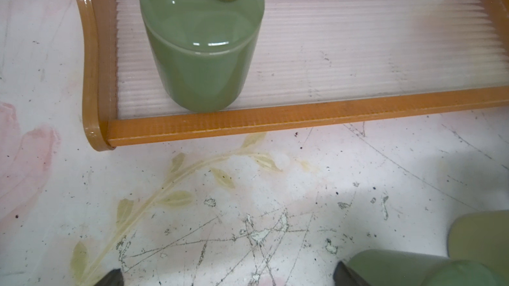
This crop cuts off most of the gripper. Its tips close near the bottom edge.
Prompt: gripper to the sage green canister at (201, 7) move?? left right up down fwd back
Use inches.
Response: Should be 0.6 inches left, 4.0 inches up and 3.0 inches forward.

